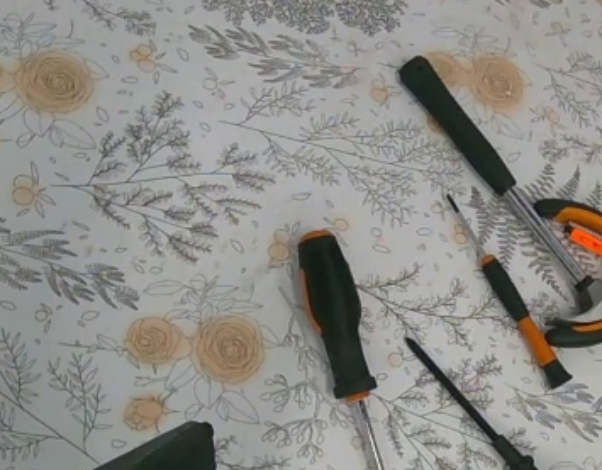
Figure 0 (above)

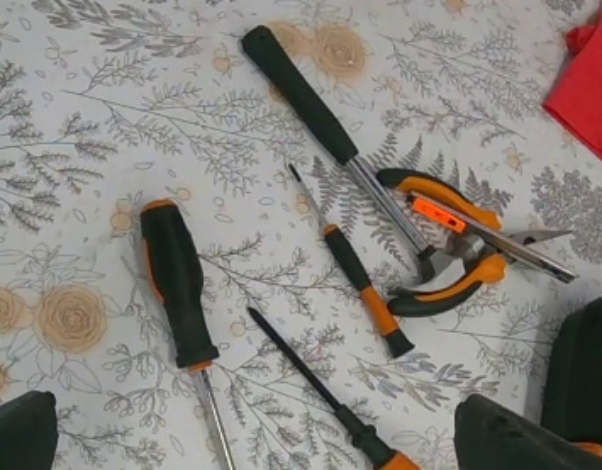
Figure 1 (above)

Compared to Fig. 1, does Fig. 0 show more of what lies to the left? yes
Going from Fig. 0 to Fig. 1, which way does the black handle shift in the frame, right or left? left
